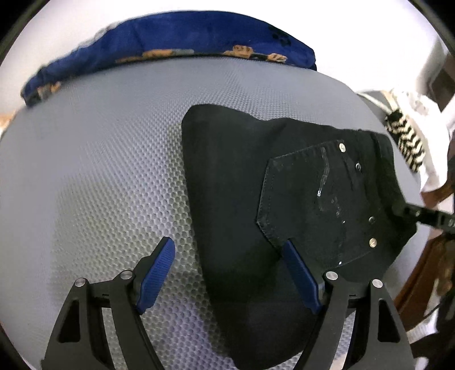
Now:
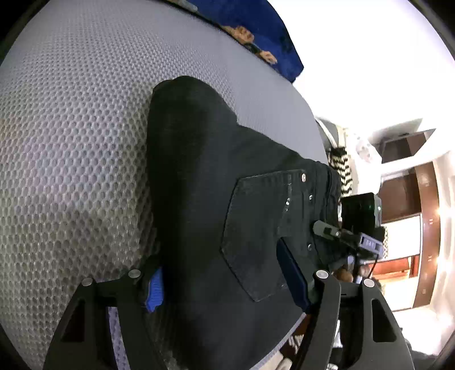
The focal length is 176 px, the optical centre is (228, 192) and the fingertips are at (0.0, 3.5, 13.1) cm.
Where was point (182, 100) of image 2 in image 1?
[194, 123]
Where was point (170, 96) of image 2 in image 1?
[188, 123]
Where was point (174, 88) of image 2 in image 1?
[188, 117]
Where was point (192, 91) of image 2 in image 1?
[198, 114]
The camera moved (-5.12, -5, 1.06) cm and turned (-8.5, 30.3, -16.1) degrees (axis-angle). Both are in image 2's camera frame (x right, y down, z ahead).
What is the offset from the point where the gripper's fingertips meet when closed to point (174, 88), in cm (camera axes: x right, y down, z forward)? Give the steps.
Same point in image 1: (188, 117)
Lens distortion: too large to triangulate
Depth ≈ 11.2 cm
Right of the camera ≈ -4.1 cm
Down from the camera ≈ -7.8 cm
Offset = (right, down, depth) - fingertips = (-4.1, -7.8, 11.2) - (0.0, 3.5, 13.1) = (-4.1, -11.3, -1.9) cm
Between the fingers? no
